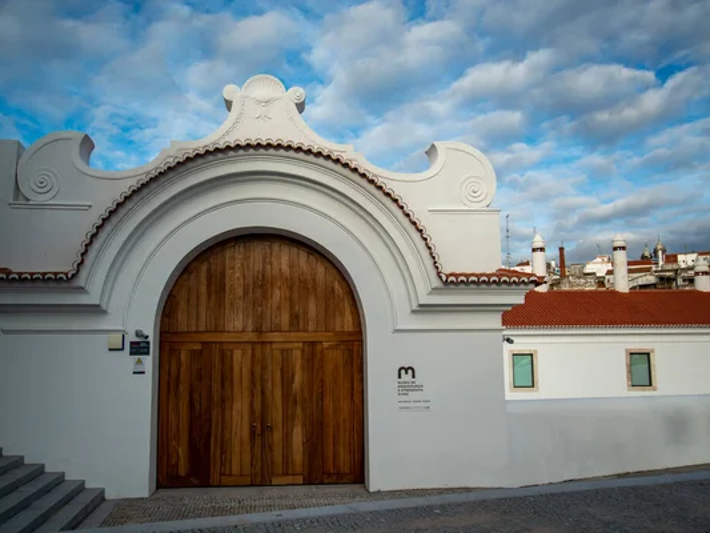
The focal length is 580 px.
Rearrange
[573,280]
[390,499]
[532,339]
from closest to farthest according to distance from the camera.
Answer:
[390,499] < [532,339] < [573,280]

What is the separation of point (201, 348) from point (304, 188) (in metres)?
2.87

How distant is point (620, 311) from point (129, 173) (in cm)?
2304

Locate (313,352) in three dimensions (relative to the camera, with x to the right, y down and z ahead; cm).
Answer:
(-63, 131, 882)

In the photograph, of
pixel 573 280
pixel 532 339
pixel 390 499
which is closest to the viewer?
pixel 390 499

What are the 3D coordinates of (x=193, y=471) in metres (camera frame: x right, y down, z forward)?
(-2.36, 2.99, 8.42)

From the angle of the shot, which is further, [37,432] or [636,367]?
[636,367]

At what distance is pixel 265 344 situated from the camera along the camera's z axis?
8.74 m

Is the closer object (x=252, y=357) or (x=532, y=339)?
(x=252, y=357)

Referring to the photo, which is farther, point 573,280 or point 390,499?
point 573,280

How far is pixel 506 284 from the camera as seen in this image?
8.59 m

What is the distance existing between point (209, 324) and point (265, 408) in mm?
1519

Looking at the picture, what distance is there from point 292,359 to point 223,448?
165cm

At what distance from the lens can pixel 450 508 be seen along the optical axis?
7266mm

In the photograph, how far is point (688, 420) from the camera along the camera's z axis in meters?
9.88

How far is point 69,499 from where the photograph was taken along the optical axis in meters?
7.38

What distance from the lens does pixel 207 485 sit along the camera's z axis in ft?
27.7

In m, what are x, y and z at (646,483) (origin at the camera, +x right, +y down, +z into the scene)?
(4.12, 3.06, 8.28)

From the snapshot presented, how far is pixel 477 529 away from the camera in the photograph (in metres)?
6.41

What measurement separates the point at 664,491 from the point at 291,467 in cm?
518

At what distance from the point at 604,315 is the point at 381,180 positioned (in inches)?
765

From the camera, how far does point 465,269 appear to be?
9.05 meters

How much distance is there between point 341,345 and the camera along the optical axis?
8880mm
